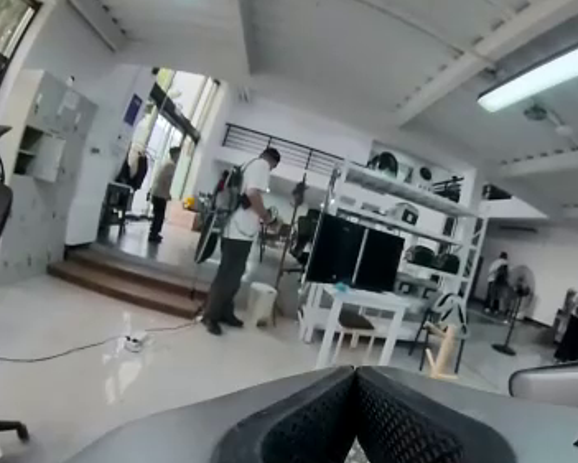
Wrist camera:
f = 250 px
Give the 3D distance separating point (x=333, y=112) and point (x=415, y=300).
2.48 m.
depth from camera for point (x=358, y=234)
1.73 m.
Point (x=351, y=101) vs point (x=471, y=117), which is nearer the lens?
Point (x=471, y=117).
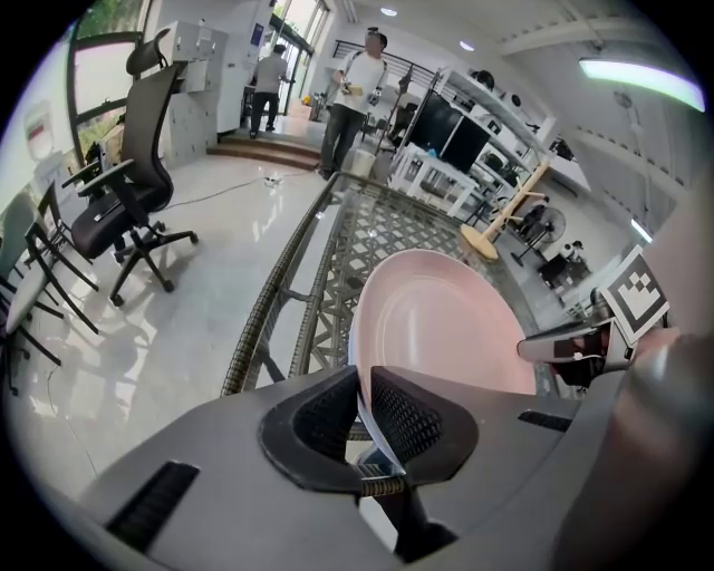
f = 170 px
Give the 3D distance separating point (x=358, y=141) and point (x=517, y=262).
4.58 m.
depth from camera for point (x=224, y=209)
1.08 m.
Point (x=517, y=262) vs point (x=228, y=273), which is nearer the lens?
Point (x=228, y=273).
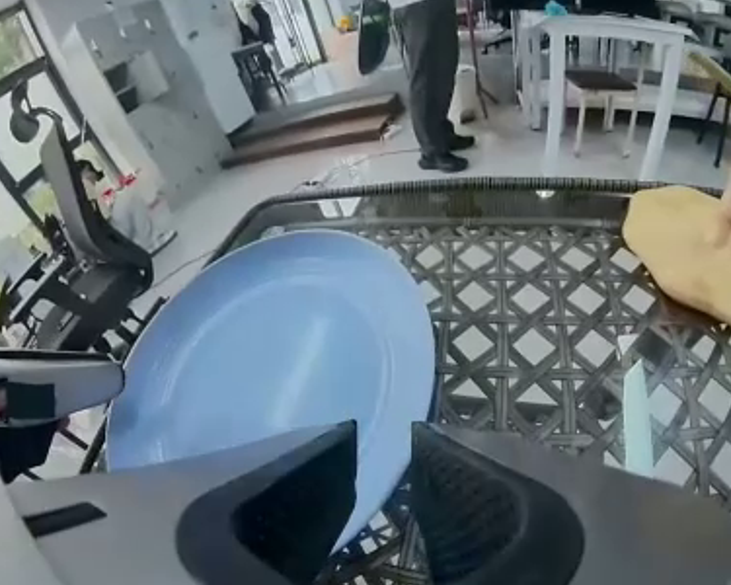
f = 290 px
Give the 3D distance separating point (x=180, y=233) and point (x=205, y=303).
2.34 m.
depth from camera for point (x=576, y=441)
0.13 m.
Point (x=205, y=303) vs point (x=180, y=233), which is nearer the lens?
Point (x=205, y=303).
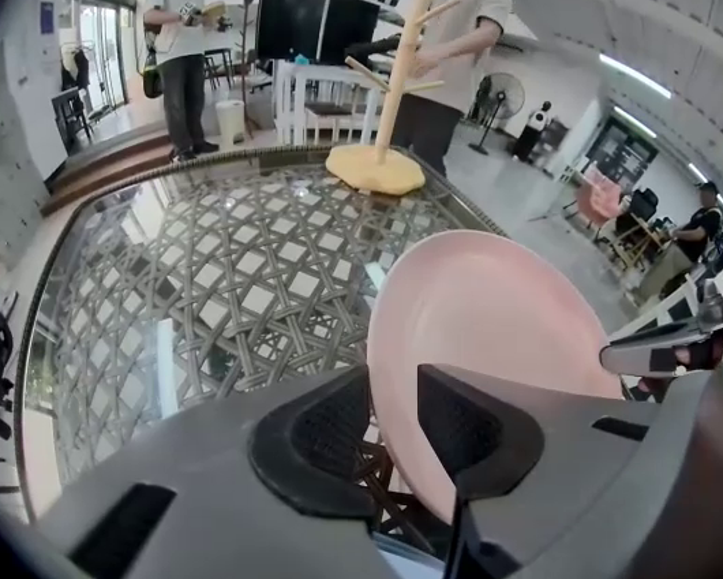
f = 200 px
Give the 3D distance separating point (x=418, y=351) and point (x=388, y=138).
0.28 m.
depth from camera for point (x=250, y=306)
0.16 m.
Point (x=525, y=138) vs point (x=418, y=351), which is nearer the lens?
Point (x=418, y=351).
